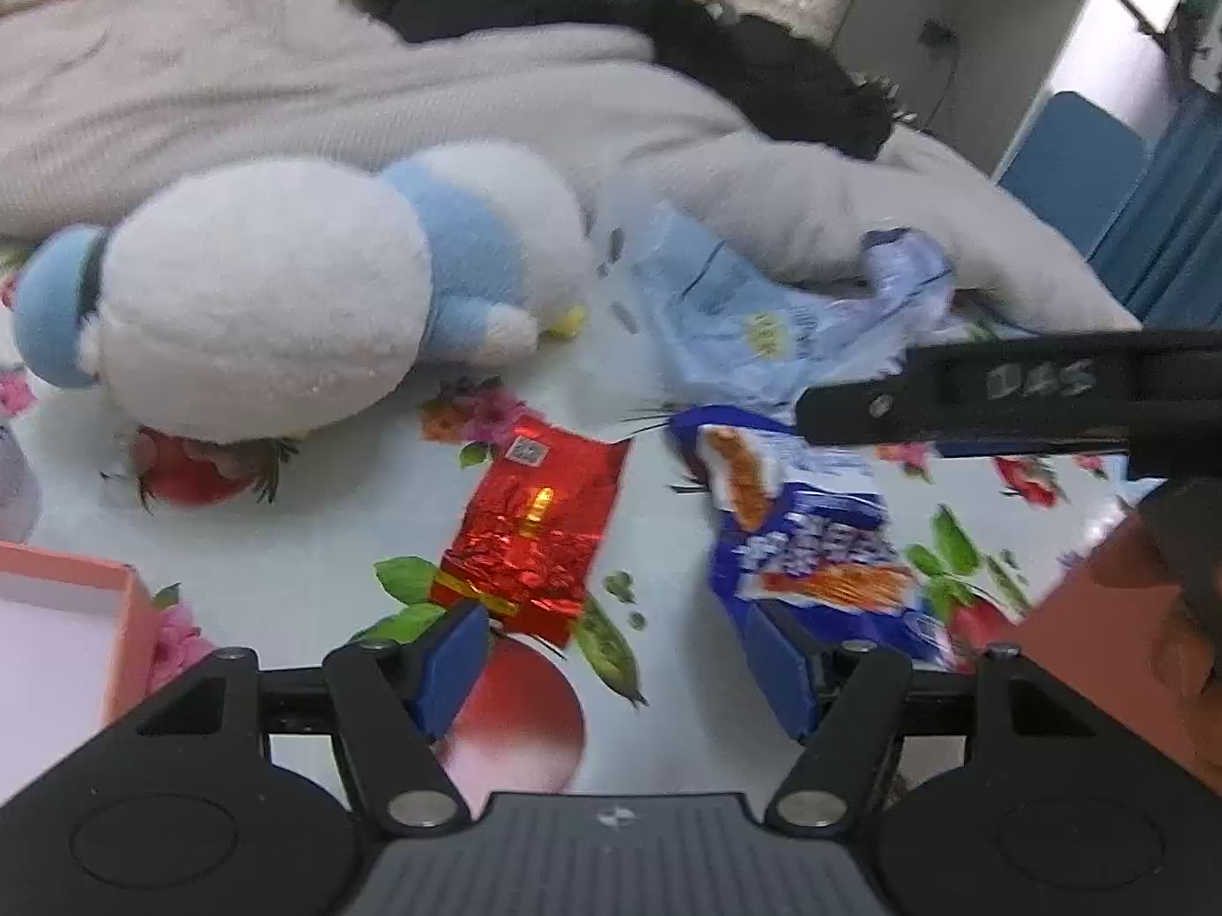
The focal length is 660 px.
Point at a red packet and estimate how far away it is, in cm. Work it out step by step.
Pixel: (524, 544)
Edges: (468, 505), (598, 545)
Apparent size = √((598 − 468)² + (545 − 505)²) = 136 px
Real size ≈ 5.3 cm
Distance from the camera = focal length × real size / apparent size = 660 × 5.3 / 136 = 25.7 cm
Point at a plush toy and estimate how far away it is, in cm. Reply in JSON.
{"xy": [265, 298], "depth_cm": 18.7}
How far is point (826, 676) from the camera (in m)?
0.099
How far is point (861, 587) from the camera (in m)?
0.244
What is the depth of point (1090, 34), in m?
1.193
